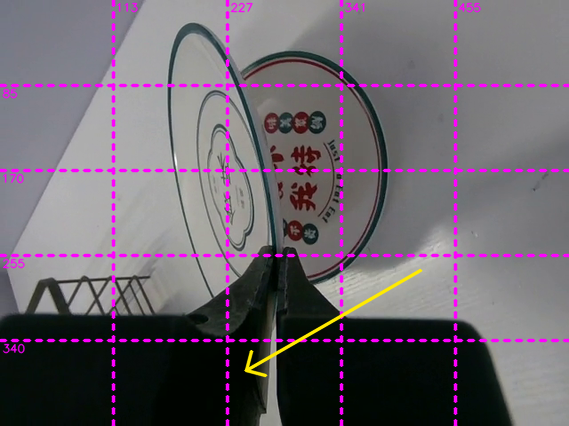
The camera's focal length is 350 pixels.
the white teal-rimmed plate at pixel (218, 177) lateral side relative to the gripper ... Left
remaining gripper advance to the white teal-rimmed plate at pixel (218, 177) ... 7.3 centimeters
